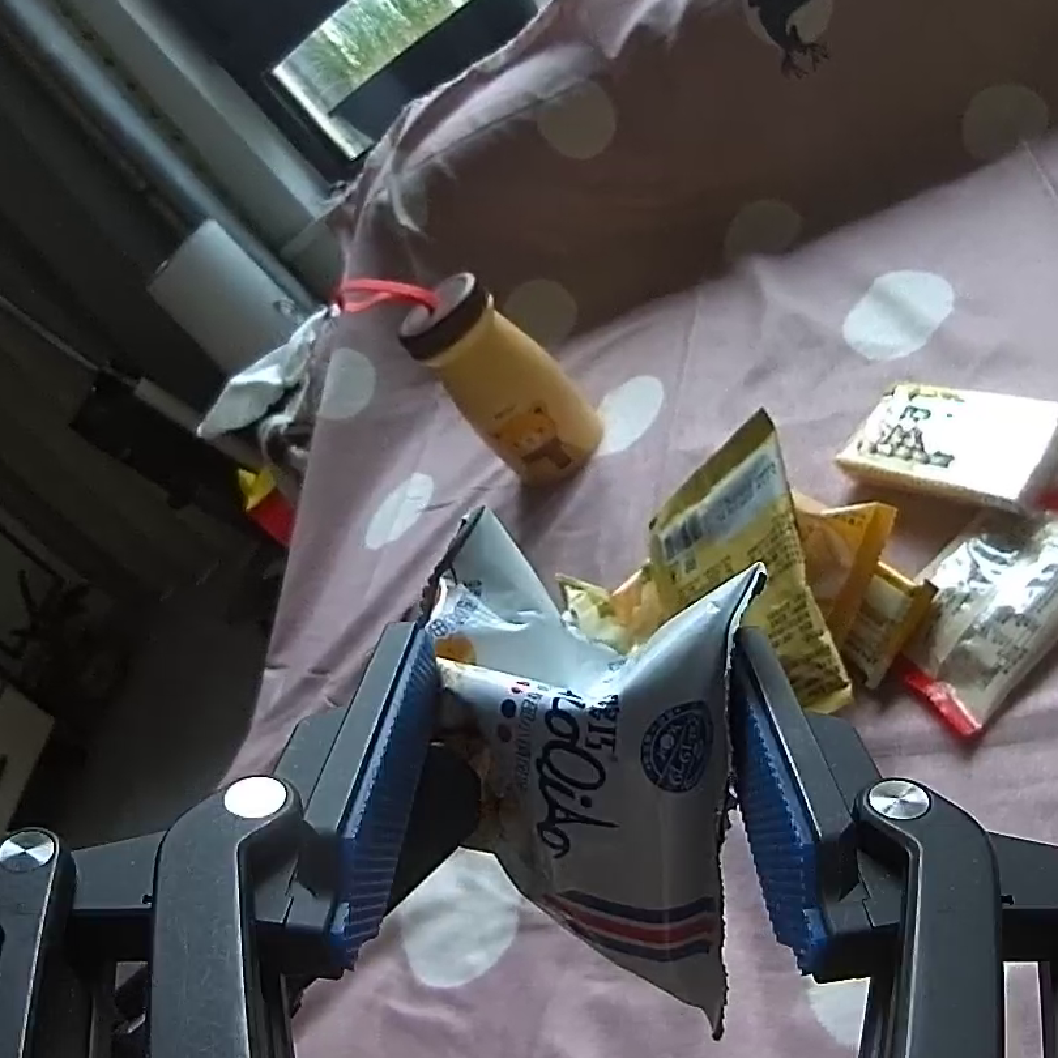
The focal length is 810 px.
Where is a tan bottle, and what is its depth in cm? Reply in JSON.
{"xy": [512, 391], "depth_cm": 48.0}
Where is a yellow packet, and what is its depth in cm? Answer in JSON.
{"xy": [896, 604], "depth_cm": 27.3}
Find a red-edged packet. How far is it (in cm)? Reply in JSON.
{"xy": [1020, 580], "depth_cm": 25.1}
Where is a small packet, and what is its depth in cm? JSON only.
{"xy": [998, 449], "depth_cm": 28.1}
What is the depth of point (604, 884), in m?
0.11
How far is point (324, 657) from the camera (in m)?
0.51
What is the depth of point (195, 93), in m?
1.18
